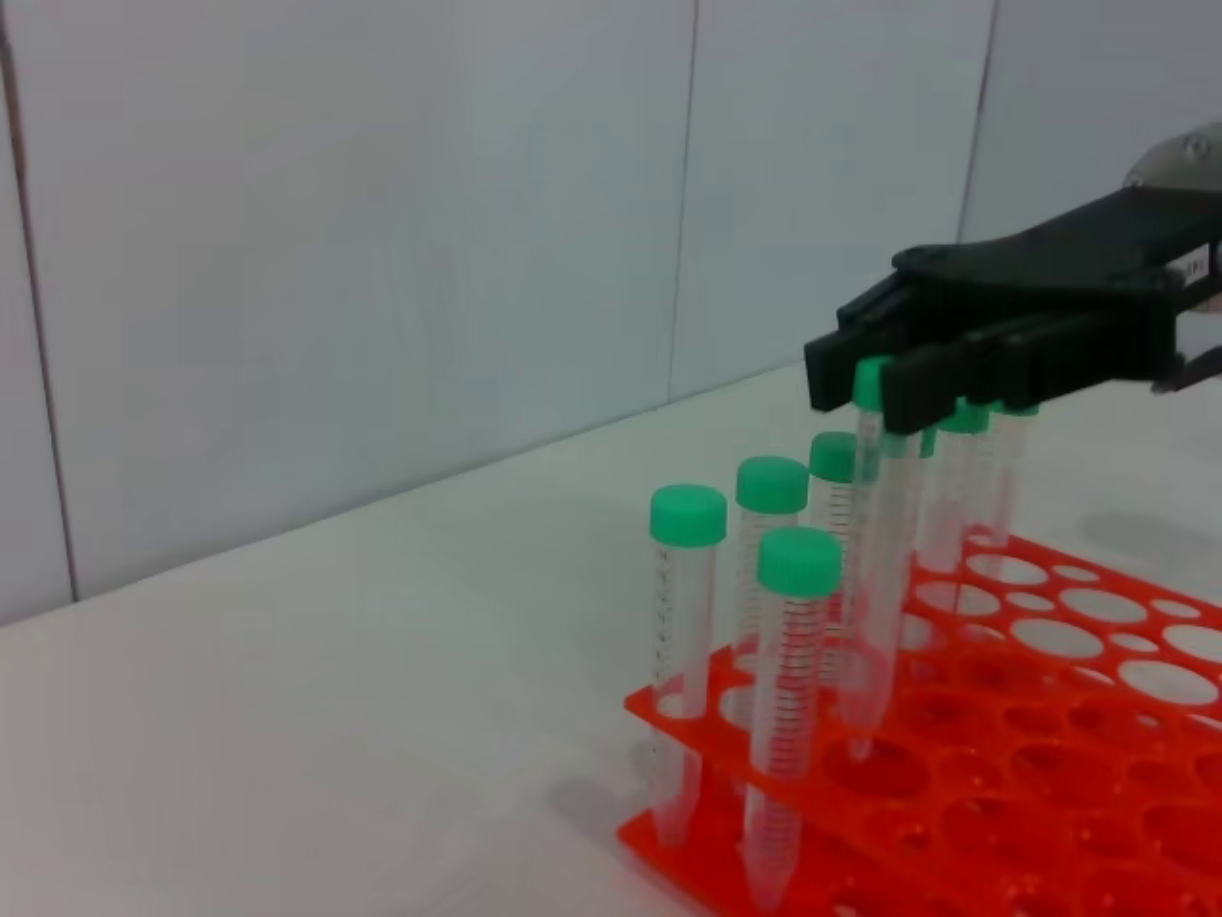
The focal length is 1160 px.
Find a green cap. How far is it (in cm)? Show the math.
Position in the image: (799, 558)
Endpoints: (758, 562), (841, 562)
Span in the image = 841 − 758 = 83 px
True span ≈ 2.0 cm
Depth = focal length × true span ÷ span in the image = 1160 × 2.0 ÷ 83 = 28.0 cm
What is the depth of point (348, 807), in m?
0.374
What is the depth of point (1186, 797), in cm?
31.2
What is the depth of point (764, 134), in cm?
75.2
